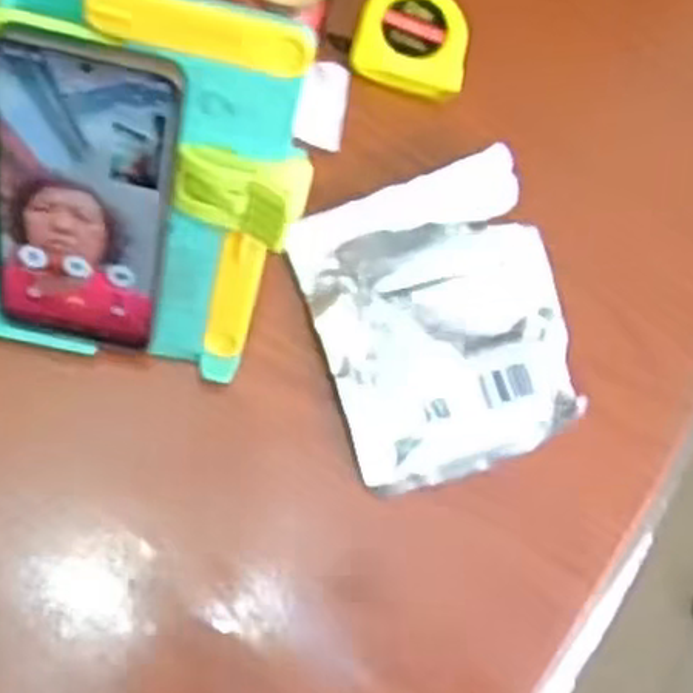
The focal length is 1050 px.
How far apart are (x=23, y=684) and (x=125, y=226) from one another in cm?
23.3

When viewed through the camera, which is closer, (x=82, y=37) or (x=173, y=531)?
(x=82, y=37)

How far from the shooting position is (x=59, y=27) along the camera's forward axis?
1.305 ft

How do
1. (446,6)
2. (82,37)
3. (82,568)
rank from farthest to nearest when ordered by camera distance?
(446,6) → (82,568) → (82,37)

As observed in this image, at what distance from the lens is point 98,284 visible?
0.49 m

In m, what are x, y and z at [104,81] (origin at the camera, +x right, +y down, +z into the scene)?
(-0.094, -0.102, 0.408)

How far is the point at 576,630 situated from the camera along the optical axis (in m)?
0.54

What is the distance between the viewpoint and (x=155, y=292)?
49.0 centimetres

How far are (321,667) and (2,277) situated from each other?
250mm

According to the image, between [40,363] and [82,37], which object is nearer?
[82,37]

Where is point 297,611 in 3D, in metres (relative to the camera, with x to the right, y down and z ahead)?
(-0.026, 0.137, 0.533)

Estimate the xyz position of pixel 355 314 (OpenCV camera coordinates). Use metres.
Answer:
(0.004, -0.016, 0.546)

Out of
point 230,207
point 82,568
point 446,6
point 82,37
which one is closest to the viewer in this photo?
point 82,37

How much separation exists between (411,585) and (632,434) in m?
0.15

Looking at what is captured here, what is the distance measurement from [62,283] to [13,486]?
0.362 ft

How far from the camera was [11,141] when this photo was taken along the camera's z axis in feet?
1.42

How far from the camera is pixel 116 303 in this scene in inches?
19.42

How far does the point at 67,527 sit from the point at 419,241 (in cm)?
23.4

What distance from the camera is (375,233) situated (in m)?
0.56

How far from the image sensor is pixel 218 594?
52.7 cm

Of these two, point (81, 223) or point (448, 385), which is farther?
point (448, 385)

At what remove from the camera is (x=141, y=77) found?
1.331 ft

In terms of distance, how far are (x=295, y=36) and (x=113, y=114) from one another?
7.8cm
